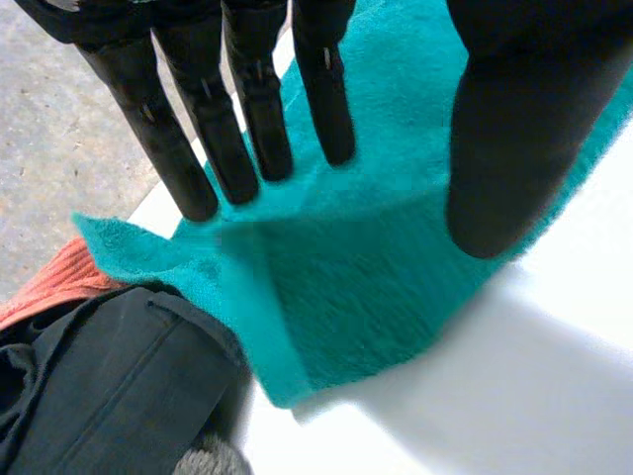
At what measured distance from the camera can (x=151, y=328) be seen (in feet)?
0.583

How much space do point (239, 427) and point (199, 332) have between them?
0.047 meters

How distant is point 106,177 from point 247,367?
1.670 feet

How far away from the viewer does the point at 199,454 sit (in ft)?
0.484

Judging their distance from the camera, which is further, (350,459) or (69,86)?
(69,86)

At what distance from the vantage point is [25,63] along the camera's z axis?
498mm

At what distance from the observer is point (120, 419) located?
149mm

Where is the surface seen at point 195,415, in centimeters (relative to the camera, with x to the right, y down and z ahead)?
(-5.0, 7.2, 15.9)

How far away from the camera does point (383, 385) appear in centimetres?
14.2

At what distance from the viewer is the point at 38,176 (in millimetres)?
538

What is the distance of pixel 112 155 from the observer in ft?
1.916

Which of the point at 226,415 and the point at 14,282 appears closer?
the point at 226,415

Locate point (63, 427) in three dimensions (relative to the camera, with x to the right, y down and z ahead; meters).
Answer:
(-0.097, 0.071, 0.147)

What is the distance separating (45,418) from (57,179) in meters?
0.506

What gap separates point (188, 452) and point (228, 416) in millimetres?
38

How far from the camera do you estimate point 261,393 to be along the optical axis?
185mm

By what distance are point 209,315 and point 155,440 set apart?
6.3 centimetres

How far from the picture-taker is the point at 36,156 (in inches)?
20.91

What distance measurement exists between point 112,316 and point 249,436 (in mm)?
89

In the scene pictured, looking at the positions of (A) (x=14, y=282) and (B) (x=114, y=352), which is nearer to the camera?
(B) (x=114, y=352)

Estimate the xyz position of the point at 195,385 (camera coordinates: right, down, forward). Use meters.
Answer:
(-0.053, 0.063, 0.167)
